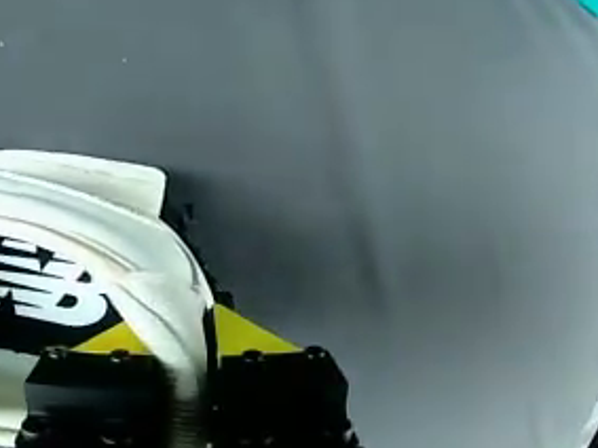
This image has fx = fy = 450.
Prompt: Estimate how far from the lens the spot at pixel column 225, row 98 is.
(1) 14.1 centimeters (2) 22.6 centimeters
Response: 2

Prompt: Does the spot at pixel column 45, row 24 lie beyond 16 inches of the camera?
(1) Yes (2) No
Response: 2

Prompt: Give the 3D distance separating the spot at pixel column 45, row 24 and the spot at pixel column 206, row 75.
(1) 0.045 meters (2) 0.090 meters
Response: 2

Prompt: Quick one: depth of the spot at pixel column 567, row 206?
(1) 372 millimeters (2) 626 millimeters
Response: 1

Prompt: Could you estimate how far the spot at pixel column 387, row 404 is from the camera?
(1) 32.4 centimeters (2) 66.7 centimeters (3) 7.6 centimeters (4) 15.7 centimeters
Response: 1

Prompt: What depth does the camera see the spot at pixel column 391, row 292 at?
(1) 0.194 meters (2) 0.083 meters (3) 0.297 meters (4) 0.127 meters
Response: 3

